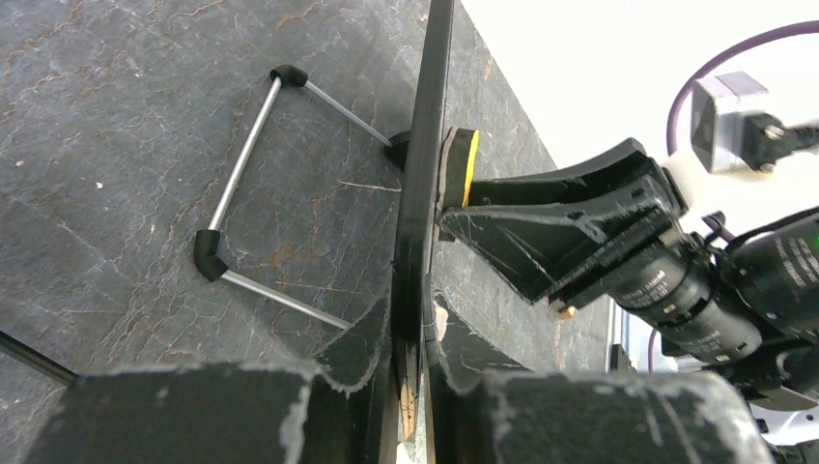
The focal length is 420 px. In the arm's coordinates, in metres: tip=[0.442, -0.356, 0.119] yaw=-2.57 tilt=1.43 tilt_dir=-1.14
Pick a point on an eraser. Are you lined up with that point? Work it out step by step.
Eraser: at (462, 166)
Spot straight below the gripper: (268, 339)
Error right in the picture: about 0.067 m
Error up in the picture: about 0.099 m
Picture right, in the arm's axes = (cos(yaw), sin(yaw)) = (cos(-2.57), sin(-2.57)) = (-0.841, -0.541)
Picture up, in the arm's axes = (-sin(yaw), cos(yaw)) = (0.541, -0.841)
Move = error right * picture right + error up * picture up = 0.067 * (-0.841, -0.541) + 0.099 * (0.541, -0.841) = (-0.003, -0.120) m
Goal = tip + move = (0.442, -0.356) + (-0.003, -0.120) = (0.439, -0.476) m
Length of the move = sqrt((-0.003)^2 + (-0.120)^2) = 0.120 m
Lined up (within 0.02 m)? 0.120 >= 0.02, so no
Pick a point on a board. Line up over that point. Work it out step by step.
Board: at (425, 174)
Spot straight below the gripper: (268, 339)
Error right in the picture: about -0.029 m (measured in the arm's xy plane; from this camera angle, the point appears right of the landing spot)
Error up in the picture: about 0.015 m
Picture right, in the arm's axes = (cos(yaw), sin(yaw)) = (cos(-2.57), sin(-2.57)) = (-0.841, -0.541)
Picture up, in the arm's axes = (-sin(yaw), cos(yaw)) = (0.541, -0.841)
Move = error right * picture right + error up * picture up = -0.029 * (-0.841, -0.541) + 0.015 * (0.541, -0.841) = (0.033, 0.003) m
Goal = tip + move = (0.442, -0.356) + (0.033, 0.003) = (0.475, -0.353) m
Length of the move = sqrt(0.033^2 + 0.003^2) = 0.033 m
Lined up already (within 0.02 m)? 0.033 >= 0.02, so no
